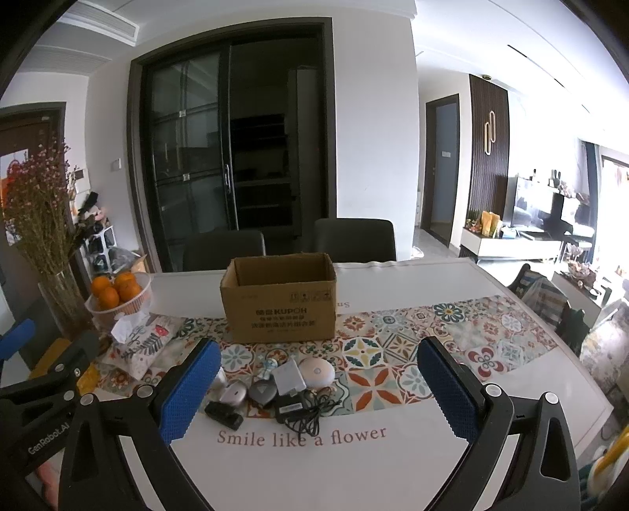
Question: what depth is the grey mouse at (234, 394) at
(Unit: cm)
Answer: Around 36.2 centimetres.

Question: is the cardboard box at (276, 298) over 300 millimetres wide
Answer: No

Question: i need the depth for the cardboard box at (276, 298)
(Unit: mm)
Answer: 464 millimetres.

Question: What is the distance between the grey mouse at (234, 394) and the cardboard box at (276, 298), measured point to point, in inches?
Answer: Looks like 7.8 inches.

